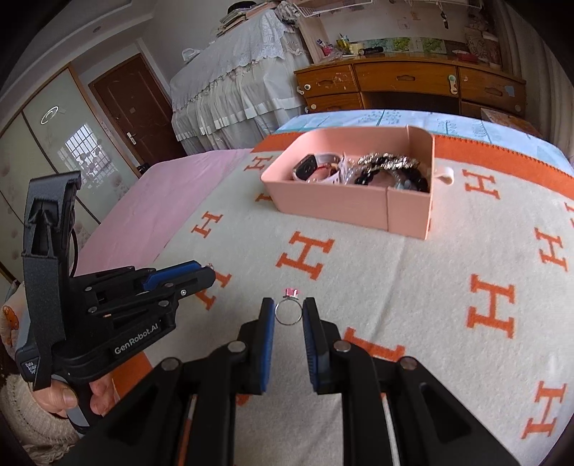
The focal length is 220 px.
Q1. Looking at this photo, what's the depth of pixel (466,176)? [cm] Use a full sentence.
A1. From the lens, pixel (466,176) is about 18.3 centimetres away.

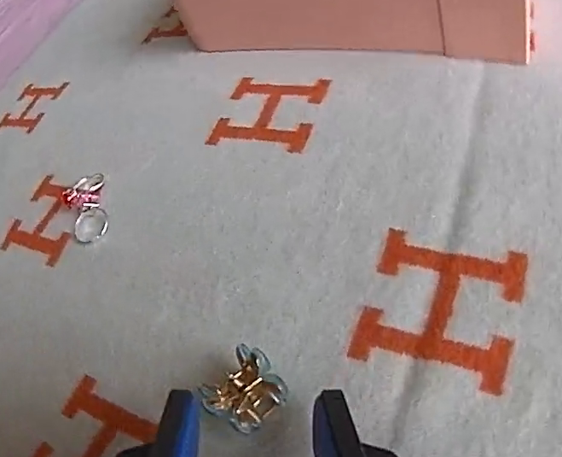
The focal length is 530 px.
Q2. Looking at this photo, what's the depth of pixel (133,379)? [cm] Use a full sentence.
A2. From the lens, pixel (133,379) is about 15.9 centimetres away.

